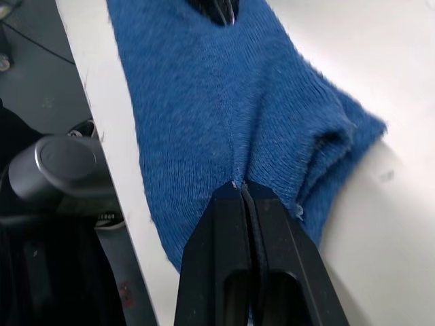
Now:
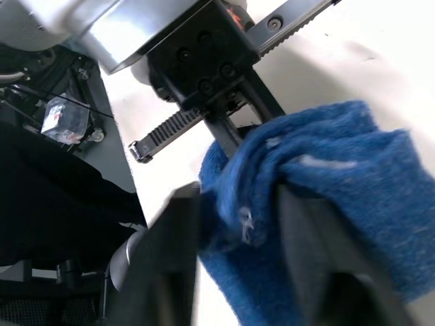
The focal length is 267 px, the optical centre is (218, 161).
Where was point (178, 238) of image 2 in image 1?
on the gripper
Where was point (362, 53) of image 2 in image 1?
out of view
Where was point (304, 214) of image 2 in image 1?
on the gripper
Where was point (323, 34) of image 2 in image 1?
out of view
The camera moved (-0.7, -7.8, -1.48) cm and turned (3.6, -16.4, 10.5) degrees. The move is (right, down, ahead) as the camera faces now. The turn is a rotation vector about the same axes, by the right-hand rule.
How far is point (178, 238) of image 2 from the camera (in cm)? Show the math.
Same point in image 1: it moves with the camera, so can't triangulate
Depth by eye ~ 6.9 cm
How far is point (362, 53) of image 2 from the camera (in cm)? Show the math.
Same point in image 1: out of view, so can't triangulate
Depth by eye ~ 16.1 cm
